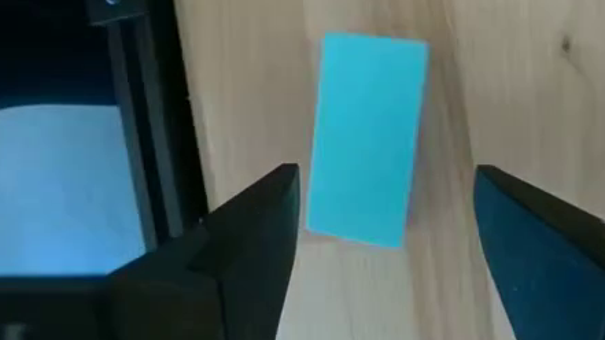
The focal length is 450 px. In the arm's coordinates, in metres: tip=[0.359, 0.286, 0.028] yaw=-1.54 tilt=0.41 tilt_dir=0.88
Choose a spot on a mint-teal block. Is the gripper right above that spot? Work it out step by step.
Mint-teal block: at (369, 137)
Spot straight below the gripper: (401, 165)
Gap right in the image: about -0.010 m
Gap up in the image: about 0.007 m
Image right, in the arm's axes = (cos(yaw), sin(yaw)) = (cos(-1.54), sin(-1.54)) = (0.031, -1.000)
Image up, in the arm's axes = (-sin(yaw), cos(yaw)) = (1.000, 0.031)
Move = gap right * image right + gap up * image up = -0.010 * (0.031, -1.000) + 0.007 * (1.000, 0.031) = (0.007, 0.010) m
New position = tip + move = (0.359, 0.286) + (0.007, 0.010) = (0.366, 0.296) m
Distance to move = sqrt(0.007^2 + 0.010^2) = 0.012 m
Lined up (within 0.02 m)? 0.012 < 0.02, so yes
